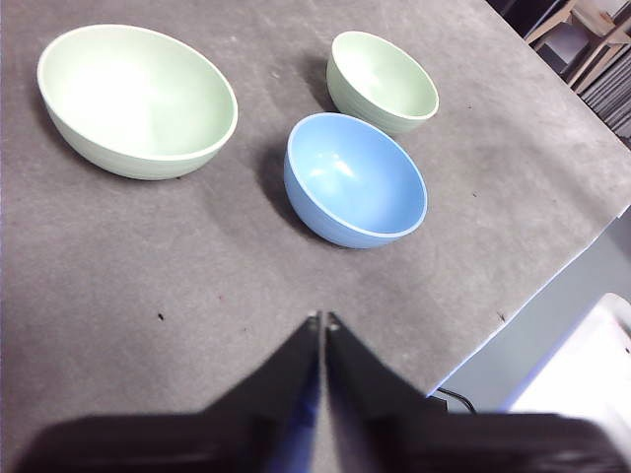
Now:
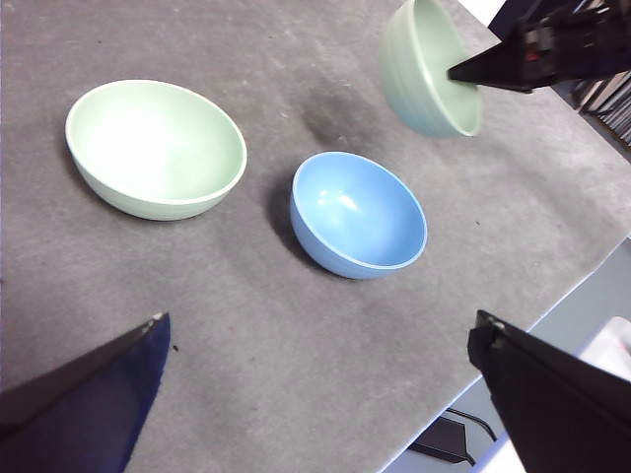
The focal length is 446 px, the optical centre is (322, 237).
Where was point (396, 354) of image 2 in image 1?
[393, 326]
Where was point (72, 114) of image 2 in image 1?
[44, 59]
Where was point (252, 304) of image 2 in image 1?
[243, 272]
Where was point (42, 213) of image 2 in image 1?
[12, 168]
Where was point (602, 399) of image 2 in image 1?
on the gripper
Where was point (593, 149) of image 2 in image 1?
[586, 125]
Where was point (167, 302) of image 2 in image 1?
[150, 267]
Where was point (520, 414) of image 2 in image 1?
on the gripper
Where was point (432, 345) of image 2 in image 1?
[429, 318]
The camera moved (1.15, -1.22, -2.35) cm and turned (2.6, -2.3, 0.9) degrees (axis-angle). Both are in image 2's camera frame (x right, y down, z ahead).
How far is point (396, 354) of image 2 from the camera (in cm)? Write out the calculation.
In image 1: (393, 326)
Lens distortion: small
Corrected for the turn = (393, 326) rotated by (-2.6, 2.3, -0.9) degrees = (414, 347)
Disparity in x = 414 − 396 = 18 px
Pixels from centre = 414 − 322 = 92 px
Depth = (focal length × move right − pixels from centre × move ahead) / disparity = (446 × 1.15 − 92 × (-2.35)) / 18 = (512.9 − (-216.2)) / 18 = 729.1 / 18 = 40.5 cm
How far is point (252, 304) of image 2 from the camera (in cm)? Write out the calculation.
In image 1: (243, 272)
Lens distortion: small
Corrected for the turn = (243, 272) rotated by (-2.6, 2.3, -0.9) degrees = (262, 293)
Disparity in y = 293 − 304 = -11 px
Pixels from centre = 293 − 237 = 56 px
Depth = (focal length × move down − pixels from centre × move ahead) / disparity = (446 × (-1.22) − 56 × (-2.35)) / (-11) = (-544.12 − (-131.6)) / (-11) = -412.52 / (-11) = 37.5 cm
